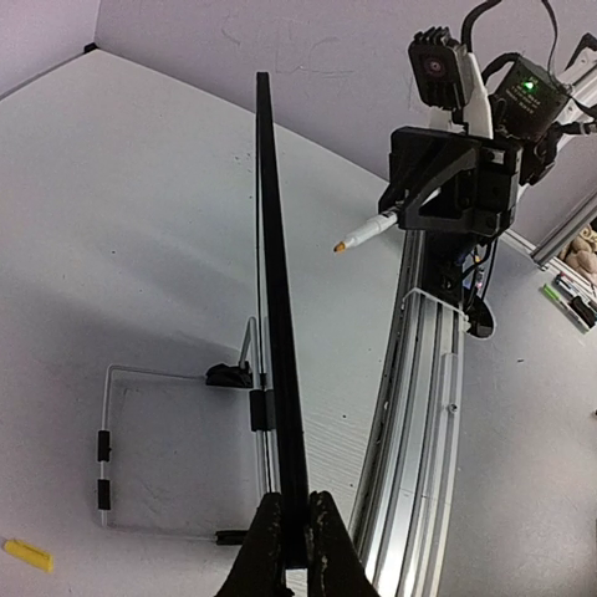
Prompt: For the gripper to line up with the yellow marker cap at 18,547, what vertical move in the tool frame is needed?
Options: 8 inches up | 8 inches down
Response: 8 inches down

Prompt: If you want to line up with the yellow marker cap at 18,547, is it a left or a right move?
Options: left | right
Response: left

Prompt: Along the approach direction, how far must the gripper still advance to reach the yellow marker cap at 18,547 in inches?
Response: 3 inches.

